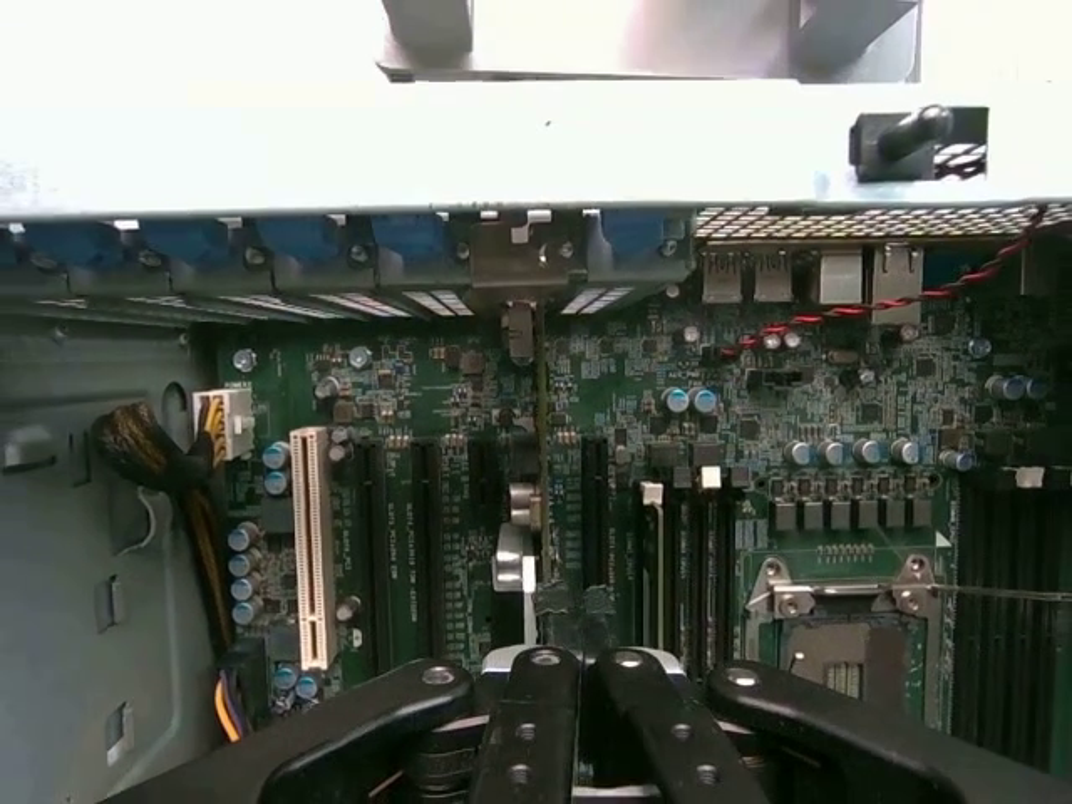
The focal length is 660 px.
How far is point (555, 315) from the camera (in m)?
0.24
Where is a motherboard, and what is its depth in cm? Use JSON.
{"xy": [690, 478], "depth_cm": 22.9}
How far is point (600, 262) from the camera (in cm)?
13.2
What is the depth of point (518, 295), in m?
0.15
